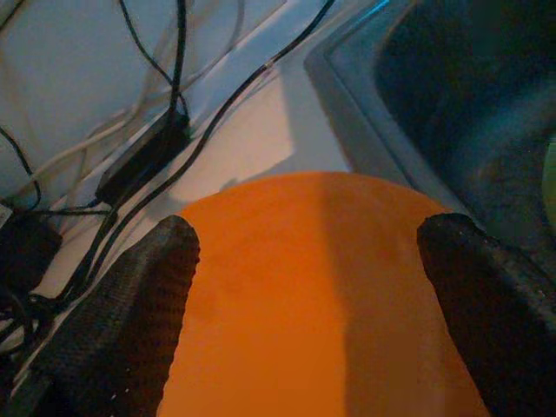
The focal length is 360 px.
Ranking the point at column 155, row 200 and the point at column 313, row 90 by depth, the farther comes out as the point at column 155, row 200.
The point at column 76, row 39 lies at roughly 0.349 m from the camera.
In the real scene, the point at column 76, row 39 and the point at column 313, row 90 are separated by 0.248 m, point to point.
